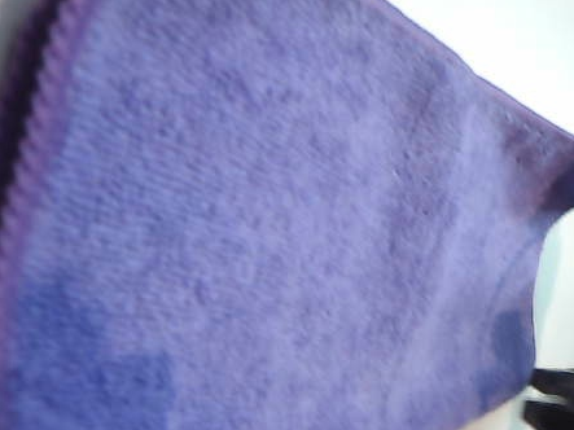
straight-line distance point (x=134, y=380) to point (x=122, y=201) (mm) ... 34
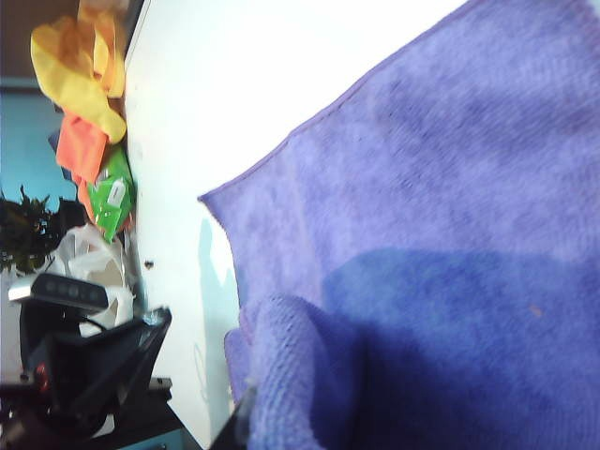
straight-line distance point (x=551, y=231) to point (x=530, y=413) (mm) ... 59
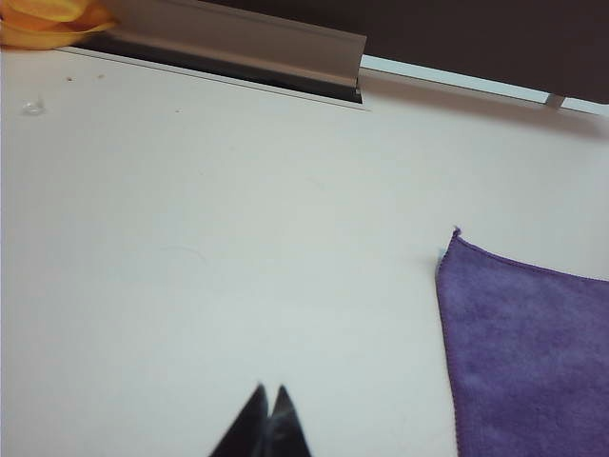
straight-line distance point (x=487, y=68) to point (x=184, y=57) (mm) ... 427
